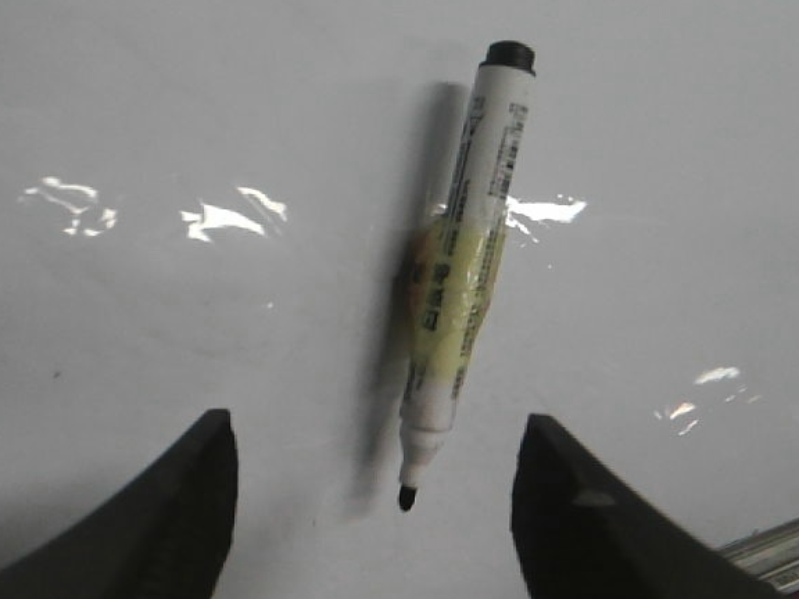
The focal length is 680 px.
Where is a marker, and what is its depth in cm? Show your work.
Position in the image: (459, 251)
Endpoints: (399, 505), (507, 42)
Apparent span = √((507 − 399)² + (505 − 42)²) = 475 px
Actual span ≈ 12.9 cm
Distance from the camera = focal length × actual span / apparent span = 680 × 12.9 / 475 = 18.5 cm
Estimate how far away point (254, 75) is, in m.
0.171
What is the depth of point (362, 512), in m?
0.205
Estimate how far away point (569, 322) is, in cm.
23.3
